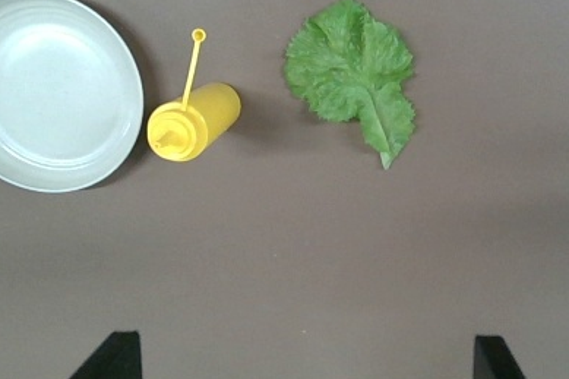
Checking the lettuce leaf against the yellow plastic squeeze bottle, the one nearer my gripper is the yellow plastic squeeze bottle.
